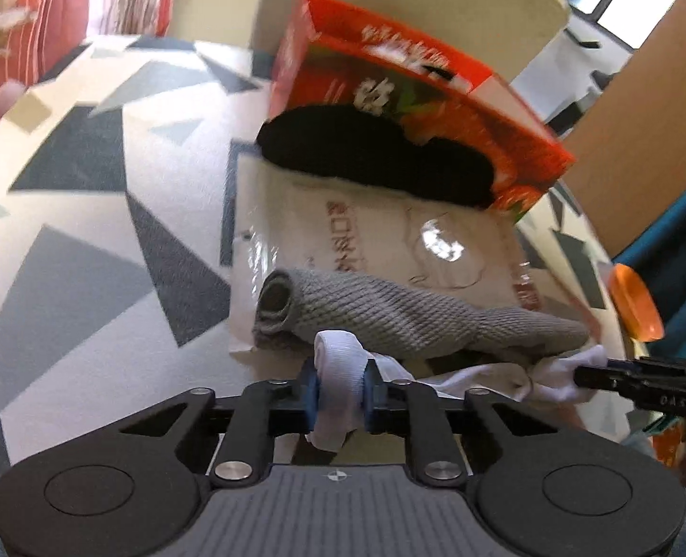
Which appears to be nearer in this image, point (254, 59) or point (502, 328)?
point (502, 328)

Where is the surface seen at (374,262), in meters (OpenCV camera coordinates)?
(0.023, -0.011, 0.253)

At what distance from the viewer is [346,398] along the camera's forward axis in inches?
4.97

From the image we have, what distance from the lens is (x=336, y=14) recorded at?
35.9 centimetres

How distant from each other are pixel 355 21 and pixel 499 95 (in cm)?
22.4

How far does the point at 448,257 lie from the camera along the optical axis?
0.28 m

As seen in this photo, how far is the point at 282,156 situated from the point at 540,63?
143.5 centimetres

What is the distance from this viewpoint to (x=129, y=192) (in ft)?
0.75

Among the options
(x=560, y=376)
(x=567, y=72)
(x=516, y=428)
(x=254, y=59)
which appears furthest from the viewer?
(x=567, y=72)

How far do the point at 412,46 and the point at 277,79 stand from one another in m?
0.20

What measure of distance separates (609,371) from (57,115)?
21.69 inches

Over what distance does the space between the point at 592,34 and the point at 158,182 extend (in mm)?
1720

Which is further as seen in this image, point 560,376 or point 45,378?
point 560,376

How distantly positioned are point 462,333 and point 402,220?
10.8cm

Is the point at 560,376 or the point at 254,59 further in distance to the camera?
the point at 254,59

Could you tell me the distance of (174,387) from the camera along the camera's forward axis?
0.17 metres

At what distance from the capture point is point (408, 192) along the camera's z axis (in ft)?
1.04

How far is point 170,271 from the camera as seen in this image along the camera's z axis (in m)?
0.21

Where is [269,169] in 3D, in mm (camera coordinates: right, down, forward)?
(-60, -88, 277)

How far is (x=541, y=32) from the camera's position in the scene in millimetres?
404

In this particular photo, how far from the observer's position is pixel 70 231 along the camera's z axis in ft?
0.63

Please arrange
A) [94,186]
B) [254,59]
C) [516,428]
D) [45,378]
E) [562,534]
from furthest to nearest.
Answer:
[254,59] > [94,186] > [45,378] > [516,428] > [562,534]

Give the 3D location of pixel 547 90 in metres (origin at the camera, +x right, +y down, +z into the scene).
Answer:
(0.858, -0.792, 1.159)
